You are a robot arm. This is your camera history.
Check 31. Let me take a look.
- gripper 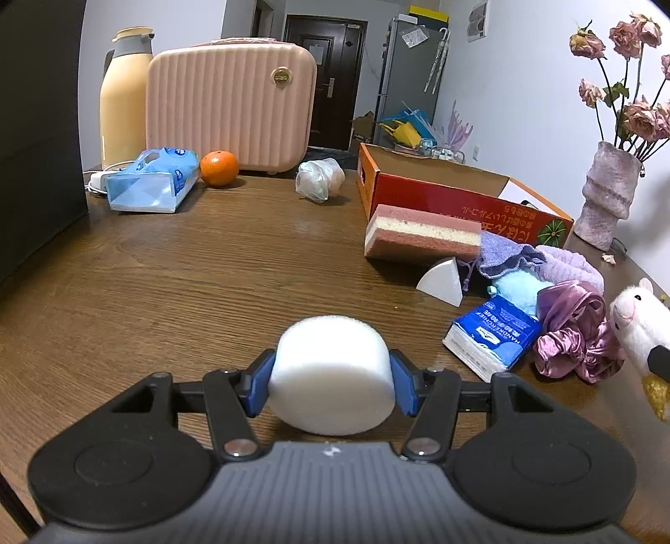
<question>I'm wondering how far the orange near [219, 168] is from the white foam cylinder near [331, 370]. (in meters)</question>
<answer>About 0.409 m</answer>
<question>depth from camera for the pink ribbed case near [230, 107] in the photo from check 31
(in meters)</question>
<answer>About 0.441 m</answer>
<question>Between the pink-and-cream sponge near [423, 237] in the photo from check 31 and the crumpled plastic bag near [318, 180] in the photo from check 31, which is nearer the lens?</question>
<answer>The pink-and-cream sponge</answer>
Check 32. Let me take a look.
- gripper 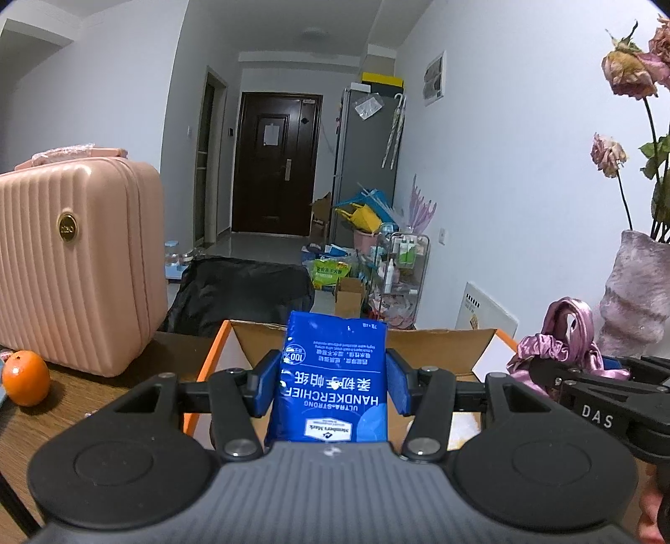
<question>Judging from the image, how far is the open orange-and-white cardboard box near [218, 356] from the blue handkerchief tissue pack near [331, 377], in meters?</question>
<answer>About 0.160 m</answer>
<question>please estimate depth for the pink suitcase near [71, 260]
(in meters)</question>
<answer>About 0.215 m</answer>
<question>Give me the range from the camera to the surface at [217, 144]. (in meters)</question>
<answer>About 3.407 m</answer>
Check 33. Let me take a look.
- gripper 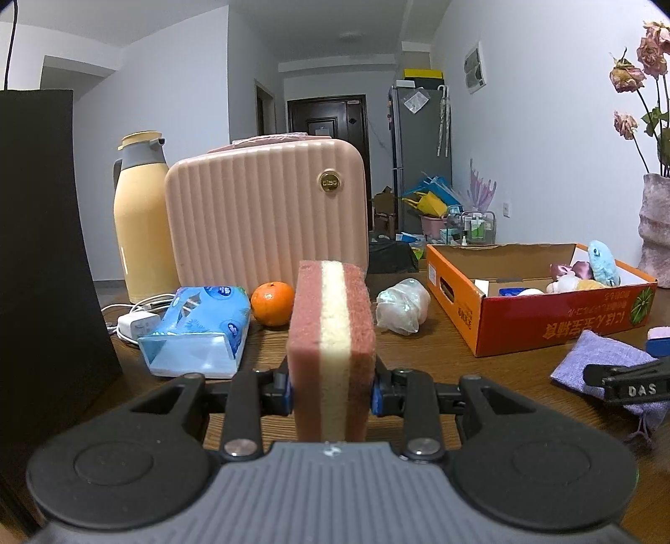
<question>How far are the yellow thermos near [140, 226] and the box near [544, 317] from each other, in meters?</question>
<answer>About 0.592 m</answer>
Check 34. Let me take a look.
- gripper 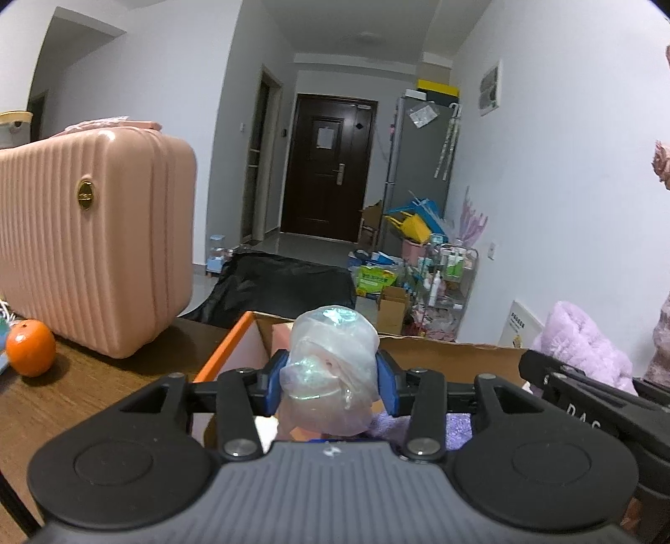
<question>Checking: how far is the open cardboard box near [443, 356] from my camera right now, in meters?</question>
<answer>About 0.290 m</answer>
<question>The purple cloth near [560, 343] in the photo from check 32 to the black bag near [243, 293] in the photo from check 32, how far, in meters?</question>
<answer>About 1.025 m</answer>
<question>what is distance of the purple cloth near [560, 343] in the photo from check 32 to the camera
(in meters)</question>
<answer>About 0.167 m</answer>
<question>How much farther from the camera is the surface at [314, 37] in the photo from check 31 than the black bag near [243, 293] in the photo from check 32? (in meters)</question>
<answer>2.485 m</answer>
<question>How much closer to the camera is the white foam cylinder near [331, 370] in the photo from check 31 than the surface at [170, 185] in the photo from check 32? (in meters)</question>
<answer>2.242 m</answer>
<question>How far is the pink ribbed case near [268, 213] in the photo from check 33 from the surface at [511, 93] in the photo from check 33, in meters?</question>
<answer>About 1.752 m</answer>
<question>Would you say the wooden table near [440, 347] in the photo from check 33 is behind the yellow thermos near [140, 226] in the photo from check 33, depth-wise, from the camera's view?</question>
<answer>No</answer>
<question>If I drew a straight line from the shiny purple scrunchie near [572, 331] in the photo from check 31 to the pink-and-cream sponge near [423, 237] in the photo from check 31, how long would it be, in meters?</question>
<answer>About 0.148 m</answer>
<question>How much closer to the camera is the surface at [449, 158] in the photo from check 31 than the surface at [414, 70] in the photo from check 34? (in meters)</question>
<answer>1.652 m</answer>
